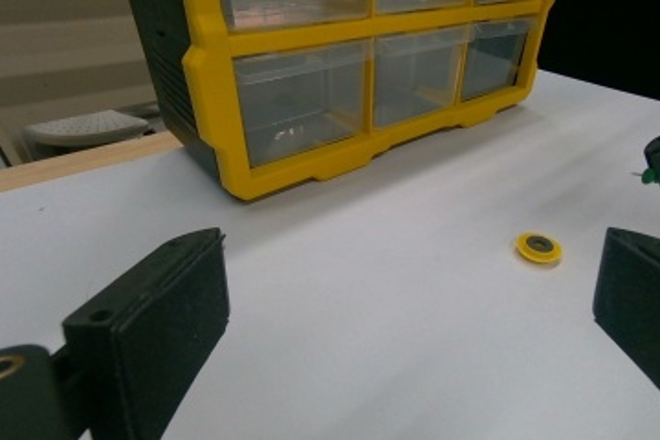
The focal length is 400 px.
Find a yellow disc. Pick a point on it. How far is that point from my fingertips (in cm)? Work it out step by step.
Where the fingertips would meet: pixel (401, 246), depth: about 11.4 cm
Yellow disc: pixel (539, 250), depth: about 26.4 cm
Forward = object depth - fingertip depth = 26.4 - 11.4 = 15.0 cm
Right of the fingertips: about 10.5 cm
Down from the fingertips: about 1.3 cm
Distance = sqrt(forward^2 + right^2 + down^2) = sqrt(15.0^2 + 10.5^2 + 1.3^2) = 18.4 cm
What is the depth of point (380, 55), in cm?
31.7
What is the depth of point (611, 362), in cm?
20.1
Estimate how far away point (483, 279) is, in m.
0.248
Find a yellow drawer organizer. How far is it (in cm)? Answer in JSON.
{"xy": [299, 83], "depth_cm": 29.5}
